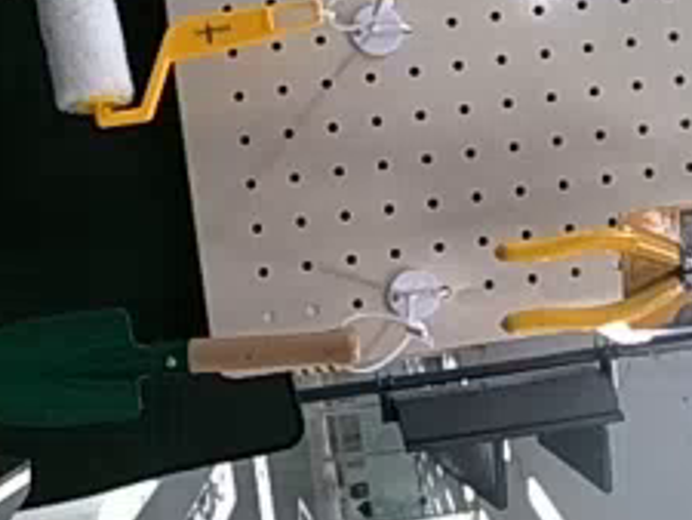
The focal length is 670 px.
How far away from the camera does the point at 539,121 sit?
0.43 m

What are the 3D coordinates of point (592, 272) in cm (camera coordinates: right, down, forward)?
(16.2, 0.8, 43.8)

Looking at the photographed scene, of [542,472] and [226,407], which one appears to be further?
[542,472]

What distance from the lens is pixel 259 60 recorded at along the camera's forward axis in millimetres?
431

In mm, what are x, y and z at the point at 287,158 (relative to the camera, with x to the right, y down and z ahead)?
(-38, -67, 434)

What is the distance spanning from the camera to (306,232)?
1.429ft

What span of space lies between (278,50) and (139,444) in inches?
11.13

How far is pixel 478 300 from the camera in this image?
438 millimetres

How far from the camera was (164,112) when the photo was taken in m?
0.45

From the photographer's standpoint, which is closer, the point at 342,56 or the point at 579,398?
the point at 342,56

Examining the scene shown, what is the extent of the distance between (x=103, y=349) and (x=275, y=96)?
19.2 cm

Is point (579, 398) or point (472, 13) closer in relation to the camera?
point (472, 13)

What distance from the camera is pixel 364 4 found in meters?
0.43

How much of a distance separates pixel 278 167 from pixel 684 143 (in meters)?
0.27

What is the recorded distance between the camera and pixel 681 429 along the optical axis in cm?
268.2

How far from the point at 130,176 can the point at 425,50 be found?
21.5 cm

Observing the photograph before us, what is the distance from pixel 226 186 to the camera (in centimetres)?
43.4

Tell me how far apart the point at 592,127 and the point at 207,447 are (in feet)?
1.11

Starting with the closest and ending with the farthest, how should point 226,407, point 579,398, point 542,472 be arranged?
point 226,407
point 579,398
point 542,472

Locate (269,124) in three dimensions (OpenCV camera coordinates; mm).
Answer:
(-50, -89, 433)

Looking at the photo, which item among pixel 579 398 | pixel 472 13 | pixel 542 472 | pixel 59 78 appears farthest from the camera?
pixel 542 472

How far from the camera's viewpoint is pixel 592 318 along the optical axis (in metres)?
0.37

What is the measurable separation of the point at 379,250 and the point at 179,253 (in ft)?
0.45
